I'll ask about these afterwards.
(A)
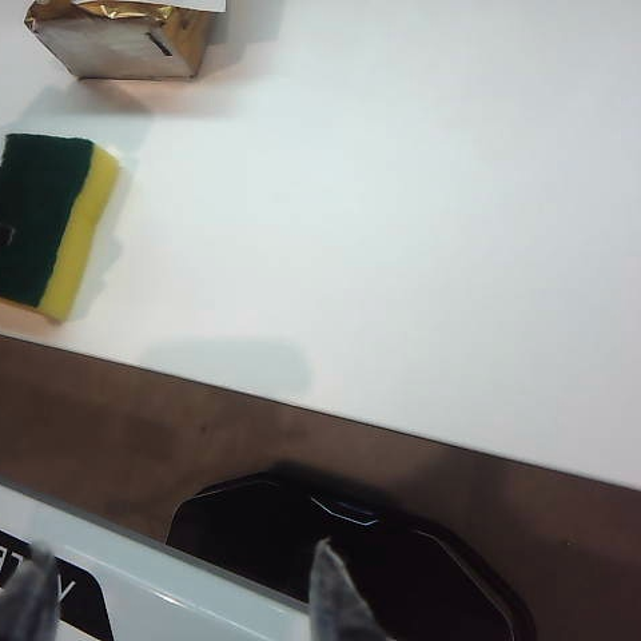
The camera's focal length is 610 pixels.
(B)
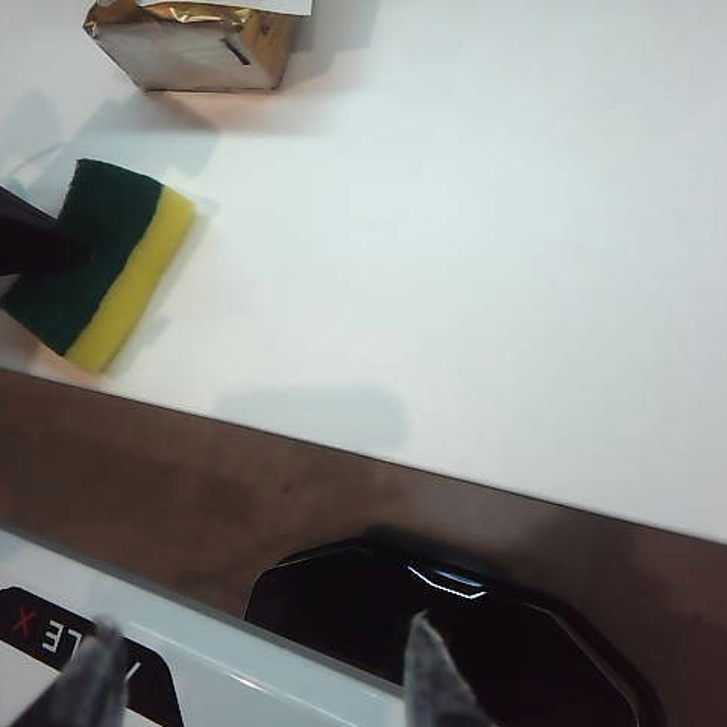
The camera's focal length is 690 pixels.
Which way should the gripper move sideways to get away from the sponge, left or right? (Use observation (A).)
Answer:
right
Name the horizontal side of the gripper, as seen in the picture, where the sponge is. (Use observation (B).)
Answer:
left
